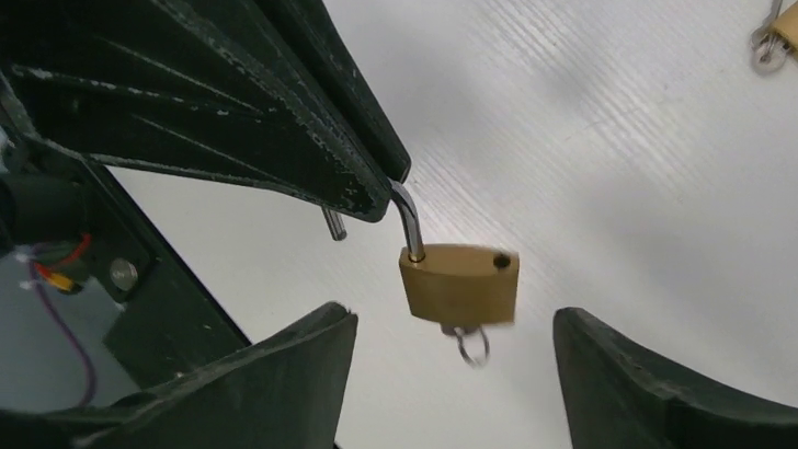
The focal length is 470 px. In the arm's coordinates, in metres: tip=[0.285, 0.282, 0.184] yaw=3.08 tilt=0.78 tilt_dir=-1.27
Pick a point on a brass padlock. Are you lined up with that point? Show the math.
Brass padlock: pixel (459, 276)
Where the gripper would land, going straight down: (453, 307)
Gap right in the image ≈ 0.006 m
Gap up in the image ≈ 0.012 m
Image right, in the arm's axes = (cos(yaw), sin(yaw)) = (cos(3.08), sin(3.08)) = (-0.998, 0.062)
Image up, in the arm's axes = (-sin(yaw), cos(yaw)) = (-0.062, -0.998)
Move = gap right · image right + gap up · image up = 0.006 · (-0.998, 0.062) + 0.012 · (-0.062, -0.998) = (-0.007, -0.012) m
New position = tip + move = (0.285, 0.282) + (-0.007, -0.012) = (0.278, 0.270) m
Distance to move = √((-0.007)² + (-0.012)²) = 0.014 m
Lined up (within 0.02 m)? 0.014 < 0.02, so yes
